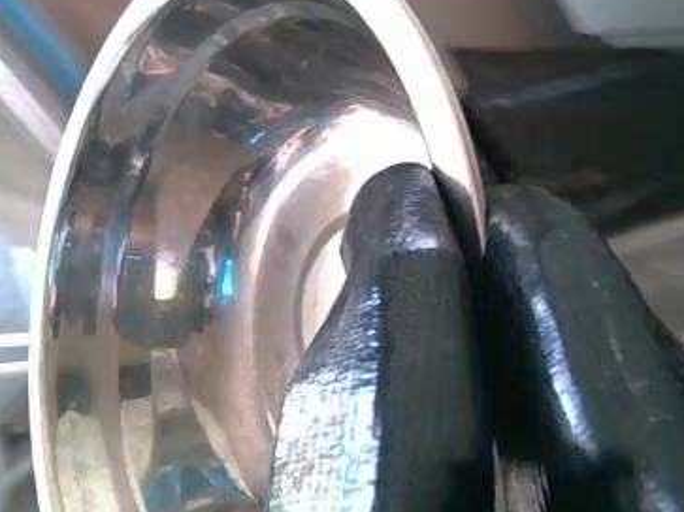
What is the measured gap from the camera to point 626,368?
0.06 m

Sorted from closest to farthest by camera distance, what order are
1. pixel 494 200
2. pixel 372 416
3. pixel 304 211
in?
pixel 372 416 → pixel 494 200 → pixel 304 211

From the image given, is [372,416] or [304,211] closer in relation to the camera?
[372,416]

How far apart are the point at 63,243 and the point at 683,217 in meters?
0.16

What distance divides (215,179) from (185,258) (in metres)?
0.02

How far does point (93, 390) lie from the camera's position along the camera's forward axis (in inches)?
6.91

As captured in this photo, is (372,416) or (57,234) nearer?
(372,416)

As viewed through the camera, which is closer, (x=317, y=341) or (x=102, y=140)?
(x=317, y=341)

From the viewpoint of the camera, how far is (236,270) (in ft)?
0.56

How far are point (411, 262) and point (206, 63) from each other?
100 millimetres

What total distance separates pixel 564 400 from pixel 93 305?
13.9 cm

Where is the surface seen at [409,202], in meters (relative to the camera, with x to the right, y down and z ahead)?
(0.007, -0.006, 0.080)

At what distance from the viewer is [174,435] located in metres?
0.17

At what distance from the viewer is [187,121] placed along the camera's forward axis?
6.52 inches

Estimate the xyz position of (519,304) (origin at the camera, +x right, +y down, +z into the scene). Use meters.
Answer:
(0.016, 0.004, 0.070)

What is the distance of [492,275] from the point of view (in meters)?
0.08

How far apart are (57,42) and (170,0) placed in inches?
4.56

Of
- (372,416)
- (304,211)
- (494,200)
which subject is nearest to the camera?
(372,416)

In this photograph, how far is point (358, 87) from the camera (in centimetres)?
14.1

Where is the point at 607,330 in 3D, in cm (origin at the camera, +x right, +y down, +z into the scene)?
(2.2, 0.6, 6.4)

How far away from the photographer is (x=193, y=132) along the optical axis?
167 mm

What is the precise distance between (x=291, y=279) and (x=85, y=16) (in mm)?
133

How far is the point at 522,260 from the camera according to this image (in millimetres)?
72
